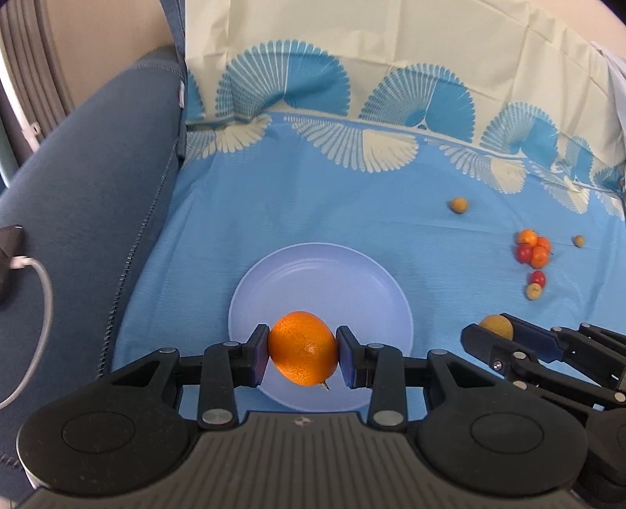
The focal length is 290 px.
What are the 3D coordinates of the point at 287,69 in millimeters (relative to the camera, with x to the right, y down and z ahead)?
(-33, -341, 435)

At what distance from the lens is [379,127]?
51.8cm

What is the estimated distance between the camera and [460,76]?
1.465ft

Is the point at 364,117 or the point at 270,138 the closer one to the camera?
the point at 270,138

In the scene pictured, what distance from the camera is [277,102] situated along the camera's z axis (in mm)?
481

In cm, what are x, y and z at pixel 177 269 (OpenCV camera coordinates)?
(-15.3, 0.8, 32.3)

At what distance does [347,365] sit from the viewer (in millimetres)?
113

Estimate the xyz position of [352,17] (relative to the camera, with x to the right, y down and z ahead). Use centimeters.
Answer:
(8.2, -43.2, 37.2)

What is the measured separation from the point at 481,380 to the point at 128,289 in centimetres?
33.9

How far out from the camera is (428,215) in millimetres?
421

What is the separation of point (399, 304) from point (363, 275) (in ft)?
0.185

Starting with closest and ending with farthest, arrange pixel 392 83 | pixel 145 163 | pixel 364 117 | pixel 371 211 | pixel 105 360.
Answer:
pixel 105 360
pixel 145 163
pixel 371 211
pixel 392 83
pixel 364 117

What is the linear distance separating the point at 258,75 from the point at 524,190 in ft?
1.925

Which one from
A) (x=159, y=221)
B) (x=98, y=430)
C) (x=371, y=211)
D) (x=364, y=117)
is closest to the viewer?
(x=98, y=430)

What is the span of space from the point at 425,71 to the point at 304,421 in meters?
0.609

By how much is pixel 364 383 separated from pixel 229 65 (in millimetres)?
520

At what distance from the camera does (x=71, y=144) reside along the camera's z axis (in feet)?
0.804

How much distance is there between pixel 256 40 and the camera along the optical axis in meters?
0.394

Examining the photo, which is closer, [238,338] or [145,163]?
[238,338]

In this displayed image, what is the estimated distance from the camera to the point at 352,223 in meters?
0.399

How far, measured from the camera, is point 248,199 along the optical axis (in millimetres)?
405

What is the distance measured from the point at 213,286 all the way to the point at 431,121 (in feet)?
1.745

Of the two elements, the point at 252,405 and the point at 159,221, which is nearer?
the point at 252,405
